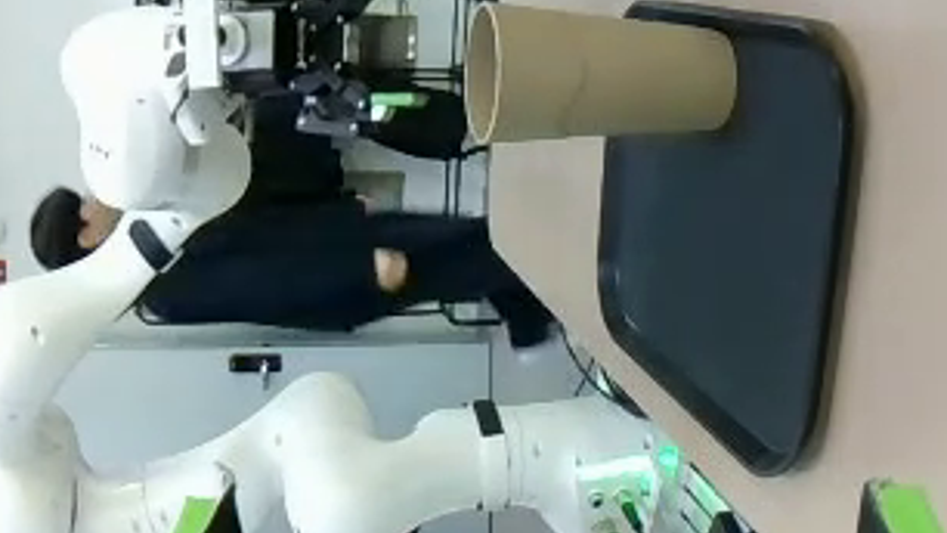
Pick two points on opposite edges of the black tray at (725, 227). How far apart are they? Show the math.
Real size ≈ 26.4 cm
Edge pixels: (696, 416), (752, 18)
Apparent size = √((752 − 696)² + (416 − 18)²) = 402 px
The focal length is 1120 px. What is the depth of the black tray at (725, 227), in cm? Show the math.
Depth = focal length × real size ÷ apparent size = 1120 × 26.4 ÷ 402 = 73.6 cm
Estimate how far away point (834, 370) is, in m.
0.583
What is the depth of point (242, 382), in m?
4.466
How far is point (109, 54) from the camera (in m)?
0.871
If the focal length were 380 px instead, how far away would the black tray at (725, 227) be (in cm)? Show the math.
Depth = focal length × real size ÷ apparent size = 380 × 26.4 ÷ 402 = 25.0 cm
